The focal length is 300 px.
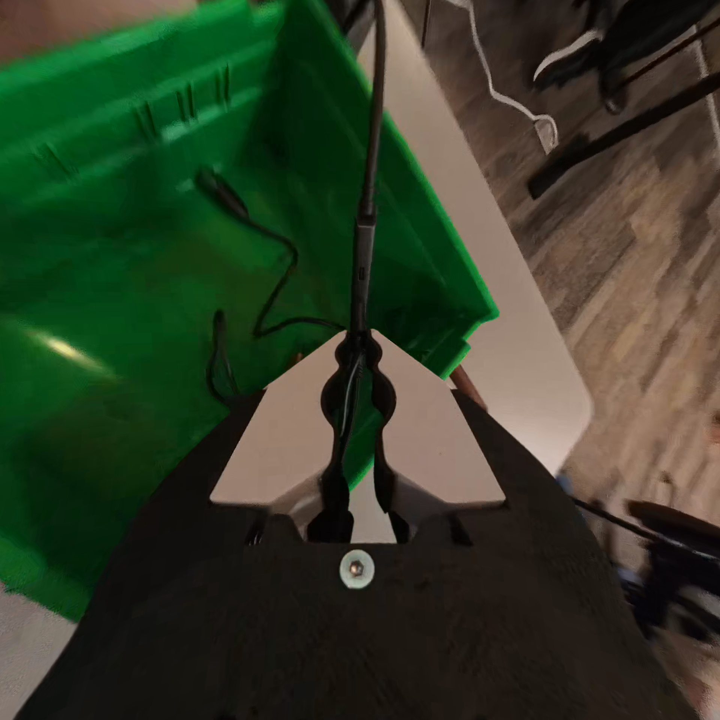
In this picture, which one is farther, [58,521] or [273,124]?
[273,124]

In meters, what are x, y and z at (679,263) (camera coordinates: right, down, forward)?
(2.221, -0.669, 2.101)

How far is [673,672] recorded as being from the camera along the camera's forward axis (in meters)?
1.01

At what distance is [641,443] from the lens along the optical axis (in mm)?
1956

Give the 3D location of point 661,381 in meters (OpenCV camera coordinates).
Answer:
(2.037, 0.146, 2.040)

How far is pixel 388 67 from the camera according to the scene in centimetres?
28.0

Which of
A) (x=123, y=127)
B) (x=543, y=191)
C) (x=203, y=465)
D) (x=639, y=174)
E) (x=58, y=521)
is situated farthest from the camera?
(x=639, y=174)

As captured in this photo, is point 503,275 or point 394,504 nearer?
point 394,504

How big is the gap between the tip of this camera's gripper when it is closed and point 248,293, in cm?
12.1

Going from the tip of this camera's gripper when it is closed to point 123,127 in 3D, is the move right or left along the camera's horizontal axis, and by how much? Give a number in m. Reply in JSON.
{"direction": "left", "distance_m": 0.113}

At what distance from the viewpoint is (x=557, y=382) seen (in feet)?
1.31

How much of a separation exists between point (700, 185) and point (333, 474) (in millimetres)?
3530

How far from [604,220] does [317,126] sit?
7.039ft

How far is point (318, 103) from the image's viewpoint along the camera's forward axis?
184mm

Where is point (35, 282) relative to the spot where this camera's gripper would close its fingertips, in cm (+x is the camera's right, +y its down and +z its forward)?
(-19.3, -3.2, 2.6)

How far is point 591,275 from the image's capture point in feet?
5.44

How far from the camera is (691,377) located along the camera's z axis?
7.331 ft

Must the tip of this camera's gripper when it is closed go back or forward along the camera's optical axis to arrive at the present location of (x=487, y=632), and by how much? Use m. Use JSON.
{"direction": "back", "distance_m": 0.110}

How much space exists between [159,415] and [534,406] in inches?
15.73

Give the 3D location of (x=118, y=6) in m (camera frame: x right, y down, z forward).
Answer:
(-0.157, -0.230, 0.197)

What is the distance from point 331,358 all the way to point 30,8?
286mm

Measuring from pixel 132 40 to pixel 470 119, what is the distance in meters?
1.54

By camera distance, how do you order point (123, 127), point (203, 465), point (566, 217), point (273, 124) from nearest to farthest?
1. point (203, 465)
2. point (123, 127)
3. point (273, 124)
4. point (566, 217)

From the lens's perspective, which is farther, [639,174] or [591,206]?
[639,174]

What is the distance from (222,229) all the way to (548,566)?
25.4 cm

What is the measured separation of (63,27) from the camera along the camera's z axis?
185 mm

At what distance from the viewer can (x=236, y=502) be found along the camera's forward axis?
6.4cm
